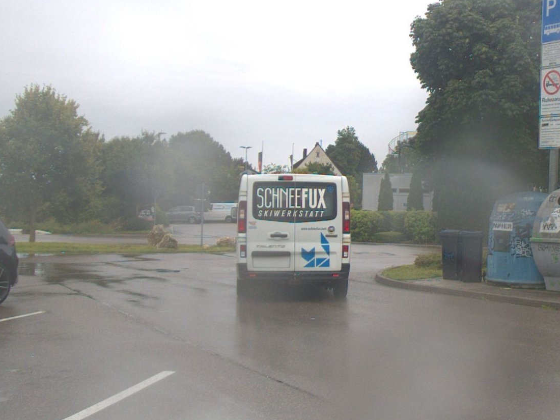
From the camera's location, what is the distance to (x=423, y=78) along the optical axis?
19449 mm

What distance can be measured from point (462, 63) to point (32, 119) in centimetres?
1786

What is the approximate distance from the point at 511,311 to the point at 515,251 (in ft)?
8.54

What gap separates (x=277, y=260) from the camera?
1293 centimetres

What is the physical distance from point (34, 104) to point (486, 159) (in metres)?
19.0

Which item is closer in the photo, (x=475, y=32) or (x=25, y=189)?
(x=475, y=32)

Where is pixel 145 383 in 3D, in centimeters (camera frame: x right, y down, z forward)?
(-114, 141, 720)

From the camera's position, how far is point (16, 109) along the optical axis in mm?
30813

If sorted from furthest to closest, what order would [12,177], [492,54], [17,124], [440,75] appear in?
[17,124], [12,177], [440,75], [492,54]

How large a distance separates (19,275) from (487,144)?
9814 millimetres

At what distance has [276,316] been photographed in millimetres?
12786

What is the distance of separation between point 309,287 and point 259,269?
81 cm

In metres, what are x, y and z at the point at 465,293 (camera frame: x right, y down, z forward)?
(3.11, 1.35, 13.65)

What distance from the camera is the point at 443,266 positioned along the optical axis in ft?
57.4

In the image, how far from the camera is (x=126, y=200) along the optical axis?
190ft

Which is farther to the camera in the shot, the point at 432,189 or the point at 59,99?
the point at 432,189

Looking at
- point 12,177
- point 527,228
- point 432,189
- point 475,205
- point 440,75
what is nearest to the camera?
point 527,228

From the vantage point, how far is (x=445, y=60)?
17.9m

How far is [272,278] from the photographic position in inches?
508

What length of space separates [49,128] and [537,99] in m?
18.2

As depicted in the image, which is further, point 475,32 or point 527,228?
point 475,32

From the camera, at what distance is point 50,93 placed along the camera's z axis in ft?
101

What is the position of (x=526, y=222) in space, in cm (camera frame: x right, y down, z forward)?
(425, 20, 1387)
